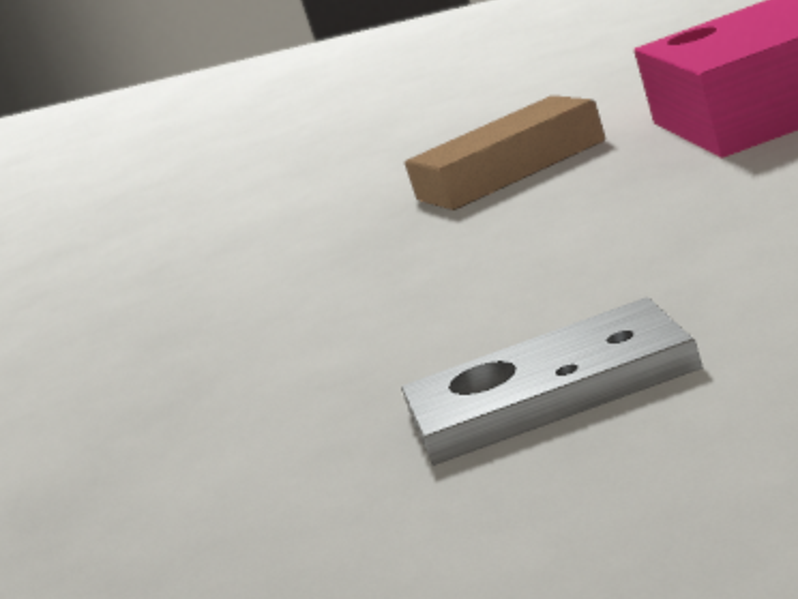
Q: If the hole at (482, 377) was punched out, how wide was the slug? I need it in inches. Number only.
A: 0.7
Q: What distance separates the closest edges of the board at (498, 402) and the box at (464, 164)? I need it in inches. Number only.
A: 6.5
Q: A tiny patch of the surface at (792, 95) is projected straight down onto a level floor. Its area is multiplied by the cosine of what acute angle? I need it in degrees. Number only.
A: 90
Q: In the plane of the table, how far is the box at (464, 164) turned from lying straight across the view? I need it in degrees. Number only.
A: 26
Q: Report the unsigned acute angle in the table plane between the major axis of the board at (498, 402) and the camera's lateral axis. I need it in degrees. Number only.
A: 9
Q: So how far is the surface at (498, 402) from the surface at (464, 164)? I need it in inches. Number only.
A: 8.1
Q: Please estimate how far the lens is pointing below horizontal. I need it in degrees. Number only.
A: 19
